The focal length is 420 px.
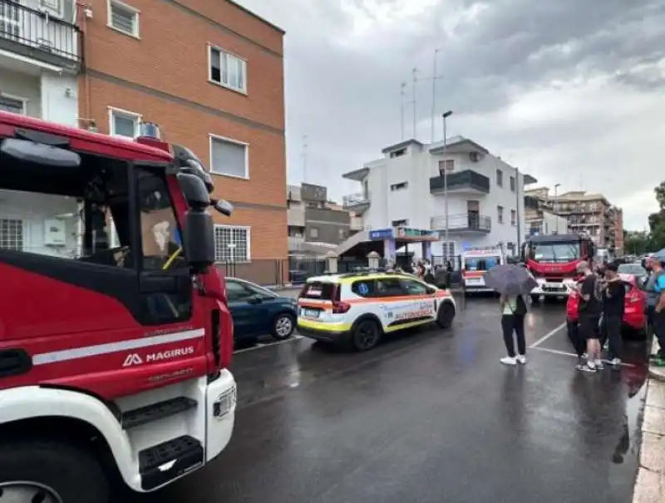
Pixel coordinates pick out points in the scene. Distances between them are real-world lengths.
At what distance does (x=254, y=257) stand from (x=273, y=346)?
8030 millimetres

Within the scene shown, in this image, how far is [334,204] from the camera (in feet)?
242

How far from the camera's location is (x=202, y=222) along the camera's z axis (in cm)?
277

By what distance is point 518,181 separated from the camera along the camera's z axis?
4109 centimetres

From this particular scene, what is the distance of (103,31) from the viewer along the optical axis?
1321cm

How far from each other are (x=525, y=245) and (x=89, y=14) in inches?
706

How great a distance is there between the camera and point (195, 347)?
3105 mm

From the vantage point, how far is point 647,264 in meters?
8.50

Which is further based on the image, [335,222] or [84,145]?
[335,222]

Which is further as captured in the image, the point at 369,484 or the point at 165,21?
the point at 165,21

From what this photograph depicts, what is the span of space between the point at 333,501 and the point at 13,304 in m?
2.68

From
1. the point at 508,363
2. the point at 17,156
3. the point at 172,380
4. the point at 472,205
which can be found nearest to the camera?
the point at 17,156

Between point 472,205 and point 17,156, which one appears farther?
point 472,205

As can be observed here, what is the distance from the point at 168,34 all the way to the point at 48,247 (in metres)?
15.3

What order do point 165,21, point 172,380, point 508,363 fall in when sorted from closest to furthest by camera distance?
point 172,380 < point 508,363 < point 165,21

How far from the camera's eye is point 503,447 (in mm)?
4250

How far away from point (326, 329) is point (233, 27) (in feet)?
47.0

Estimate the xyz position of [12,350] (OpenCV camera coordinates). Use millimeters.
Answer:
(-1729, 534, 2248)

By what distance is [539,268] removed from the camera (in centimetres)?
1648

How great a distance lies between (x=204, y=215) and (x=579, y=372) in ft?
22.2

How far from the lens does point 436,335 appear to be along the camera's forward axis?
10.3 m

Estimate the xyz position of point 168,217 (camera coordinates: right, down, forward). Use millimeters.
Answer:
(-1167, -242, 2961)

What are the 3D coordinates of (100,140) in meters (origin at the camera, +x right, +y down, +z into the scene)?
(-1.52, -0.73, 2.73)
